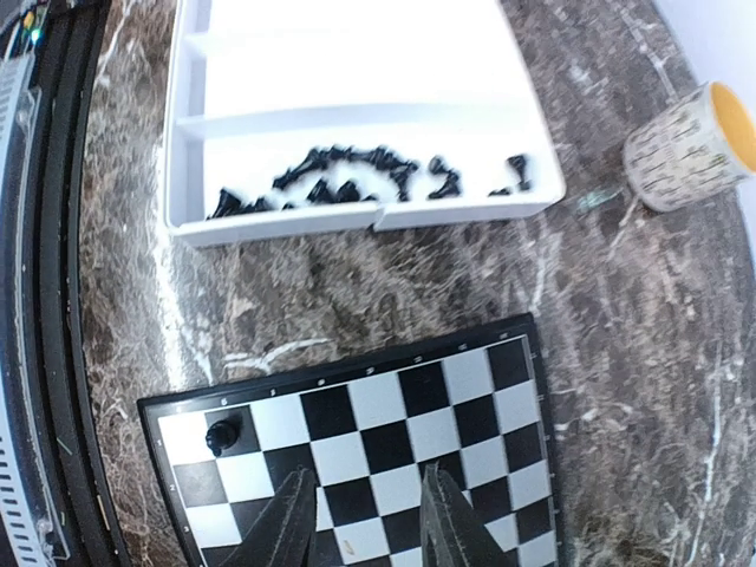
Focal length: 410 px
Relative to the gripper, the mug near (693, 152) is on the right.
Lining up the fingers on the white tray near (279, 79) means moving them 2.8 inches left and 4.3 inches up.
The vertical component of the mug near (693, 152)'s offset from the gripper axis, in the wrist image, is 3.1 inches up.
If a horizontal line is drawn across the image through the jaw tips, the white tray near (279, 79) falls above it.
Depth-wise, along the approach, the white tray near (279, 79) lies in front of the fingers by 10.5 inches.
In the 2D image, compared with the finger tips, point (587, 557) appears lower.
